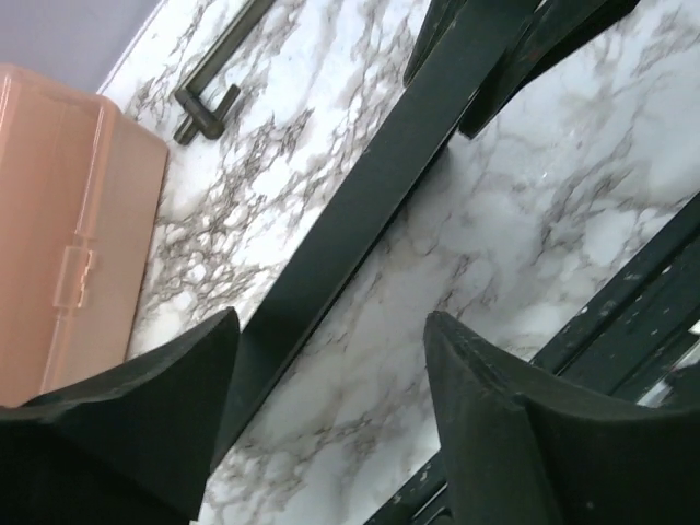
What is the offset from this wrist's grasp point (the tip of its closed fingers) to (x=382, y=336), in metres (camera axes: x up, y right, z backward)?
(-0.057, 0.039, -0.322)

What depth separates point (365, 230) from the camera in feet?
0.458

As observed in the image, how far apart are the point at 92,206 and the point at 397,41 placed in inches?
15.82

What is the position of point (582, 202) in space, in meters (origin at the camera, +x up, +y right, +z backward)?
(0.063, 0.224, -0.415)

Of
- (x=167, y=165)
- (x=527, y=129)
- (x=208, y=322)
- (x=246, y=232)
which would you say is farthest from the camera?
(x=167, y=165)

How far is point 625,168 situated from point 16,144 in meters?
0.593

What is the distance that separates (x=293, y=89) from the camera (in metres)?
0.542

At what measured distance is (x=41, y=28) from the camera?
571 millimetres

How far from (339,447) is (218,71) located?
51.3 cm

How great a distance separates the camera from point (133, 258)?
0.567 metres

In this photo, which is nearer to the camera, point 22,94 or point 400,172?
point 400,172

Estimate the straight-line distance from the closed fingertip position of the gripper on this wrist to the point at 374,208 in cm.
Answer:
4.1

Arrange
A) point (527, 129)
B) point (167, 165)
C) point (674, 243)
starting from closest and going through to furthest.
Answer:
point (674, 243) → point (527, 129) → point (167, 165)

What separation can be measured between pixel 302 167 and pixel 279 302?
411 millimetres

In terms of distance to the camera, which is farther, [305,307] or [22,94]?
[22,94]

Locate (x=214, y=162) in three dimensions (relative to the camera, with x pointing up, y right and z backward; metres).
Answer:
(0.142, -0.185, -0.574)

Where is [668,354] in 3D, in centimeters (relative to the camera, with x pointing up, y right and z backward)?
(-7.8, 28.3, -37.9)

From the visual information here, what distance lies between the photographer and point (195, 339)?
0.112 meters

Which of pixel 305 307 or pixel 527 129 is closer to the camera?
pixel 305 307

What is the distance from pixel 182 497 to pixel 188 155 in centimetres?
56.6

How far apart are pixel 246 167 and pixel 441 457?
0.414 metres

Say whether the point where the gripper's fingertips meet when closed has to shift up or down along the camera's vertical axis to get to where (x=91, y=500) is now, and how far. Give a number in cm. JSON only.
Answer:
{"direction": "down", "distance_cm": 1.8}

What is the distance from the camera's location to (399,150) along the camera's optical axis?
0.140 metres

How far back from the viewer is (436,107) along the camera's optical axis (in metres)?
0.140

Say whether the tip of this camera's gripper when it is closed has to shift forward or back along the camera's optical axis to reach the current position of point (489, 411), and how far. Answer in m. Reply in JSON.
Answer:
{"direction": "back", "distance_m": 0.063}

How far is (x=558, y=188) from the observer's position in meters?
0.424

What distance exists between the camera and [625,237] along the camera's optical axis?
400 mm
